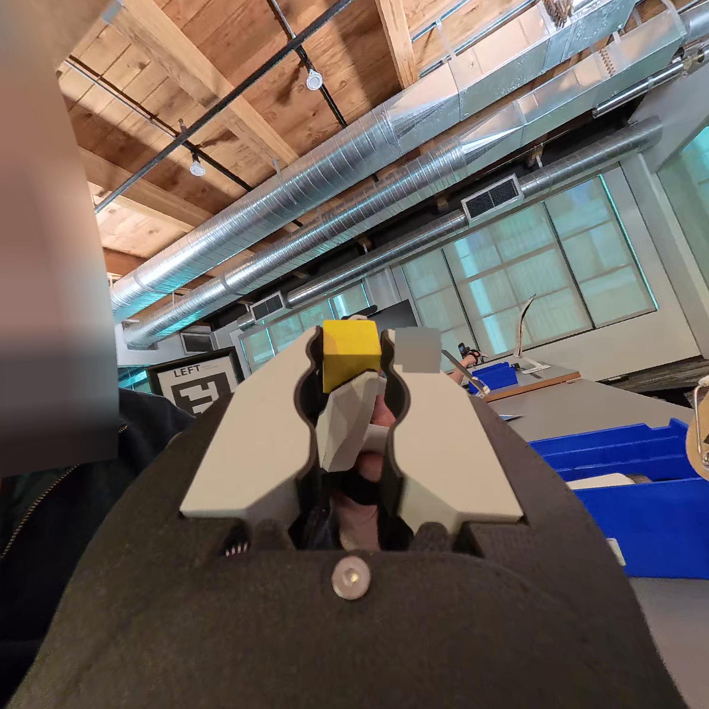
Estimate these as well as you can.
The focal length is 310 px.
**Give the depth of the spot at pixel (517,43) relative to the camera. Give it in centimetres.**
228.4 cm.

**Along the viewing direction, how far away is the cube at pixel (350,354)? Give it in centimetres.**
13.1 cm.

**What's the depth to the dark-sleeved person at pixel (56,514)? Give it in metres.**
0.275 m.

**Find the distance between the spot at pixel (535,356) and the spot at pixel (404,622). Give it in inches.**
212.6 in.

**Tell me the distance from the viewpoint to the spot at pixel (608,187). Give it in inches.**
175.5 in.

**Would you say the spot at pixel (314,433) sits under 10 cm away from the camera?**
Yes.

